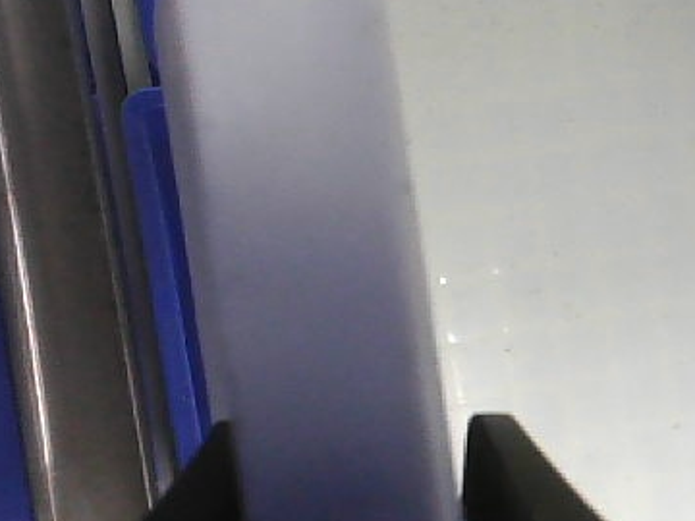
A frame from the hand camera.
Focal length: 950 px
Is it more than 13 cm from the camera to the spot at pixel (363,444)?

No

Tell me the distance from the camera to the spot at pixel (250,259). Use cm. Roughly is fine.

8 cm

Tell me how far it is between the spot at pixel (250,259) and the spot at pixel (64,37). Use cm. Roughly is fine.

27 cm

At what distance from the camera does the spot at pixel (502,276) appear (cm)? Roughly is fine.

29 cm

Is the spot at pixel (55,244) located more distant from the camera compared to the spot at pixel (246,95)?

Yes

